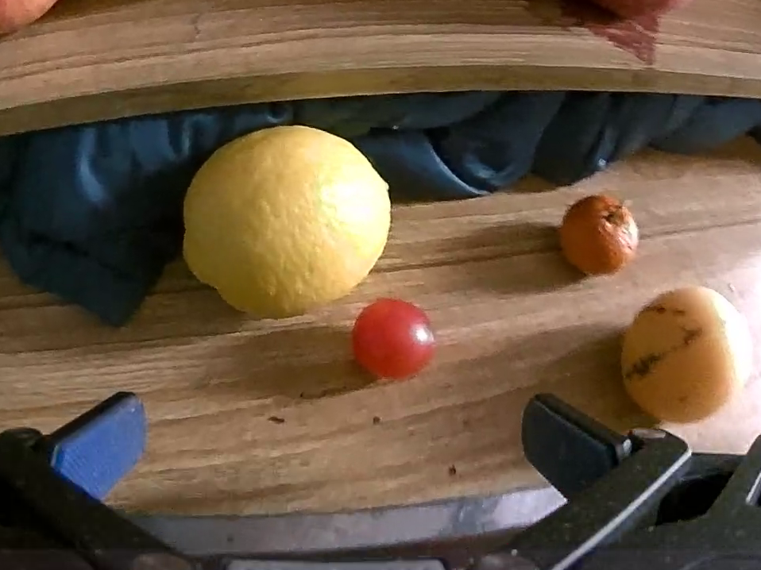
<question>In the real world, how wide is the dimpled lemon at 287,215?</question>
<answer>5.9 centimetres</answer>
